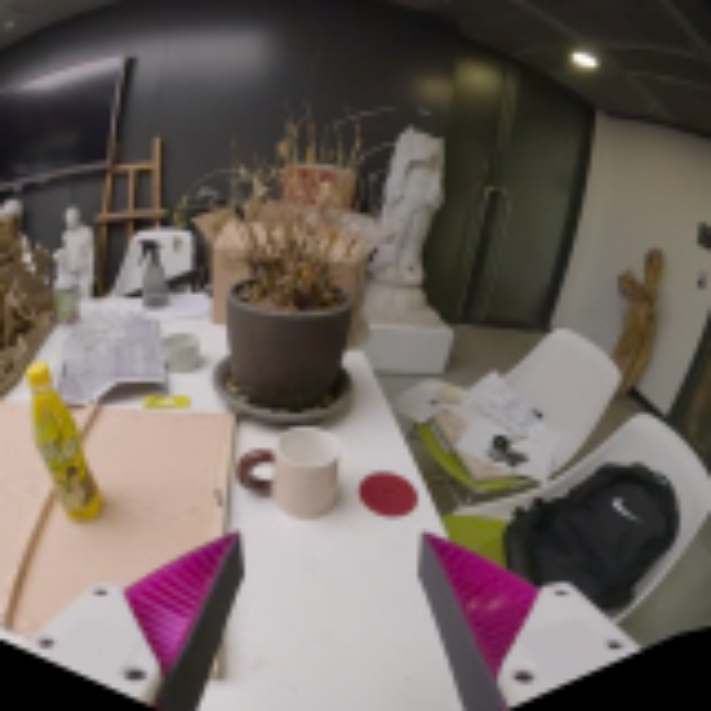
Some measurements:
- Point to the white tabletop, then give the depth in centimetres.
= 326,691, 28.3 centimeters
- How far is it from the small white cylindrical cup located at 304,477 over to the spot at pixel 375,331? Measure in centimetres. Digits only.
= 193.2
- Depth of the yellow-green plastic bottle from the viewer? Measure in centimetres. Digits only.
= 34.8
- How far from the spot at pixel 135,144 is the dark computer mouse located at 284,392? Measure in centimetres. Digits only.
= Dark computer mouse not found.
